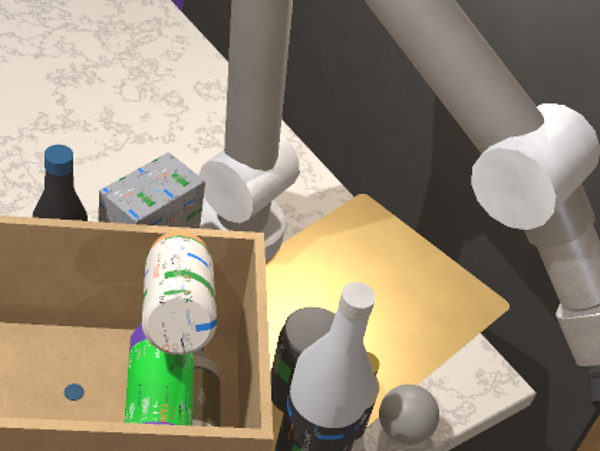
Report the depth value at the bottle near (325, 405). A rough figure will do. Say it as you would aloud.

ninety-seven centimetres

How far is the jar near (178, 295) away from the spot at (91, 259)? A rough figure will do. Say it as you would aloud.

nineteen centimetres

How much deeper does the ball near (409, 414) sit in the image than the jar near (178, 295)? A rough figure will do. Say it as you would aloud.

fifteen centimetres

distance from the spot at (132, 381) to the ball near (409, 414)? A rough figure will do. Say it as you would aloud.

thirty centimetres

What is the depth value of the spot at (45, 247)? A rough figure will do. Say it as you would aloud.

one hundred twelve centimetres

